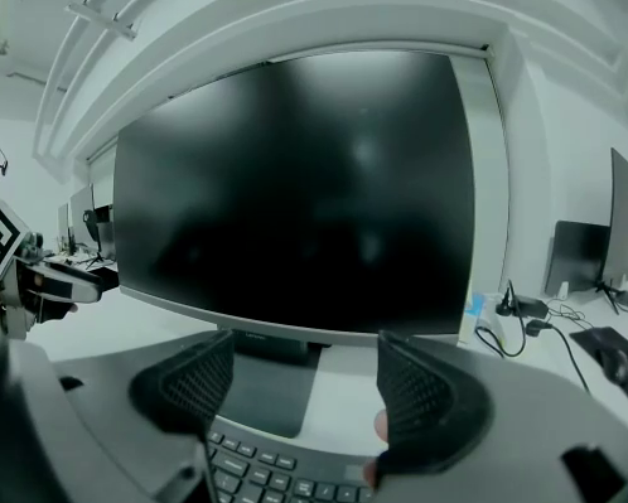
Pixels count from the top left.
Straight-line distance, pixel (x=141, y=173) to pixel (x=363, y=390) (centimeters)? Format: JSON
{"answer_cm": 47.8}
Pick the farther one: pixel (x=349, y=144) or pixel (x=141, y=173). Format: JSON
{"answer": "pixel (x=141, y=173)"}
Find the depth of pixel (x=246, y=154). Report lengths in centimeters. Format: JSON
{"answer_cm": 18.3}
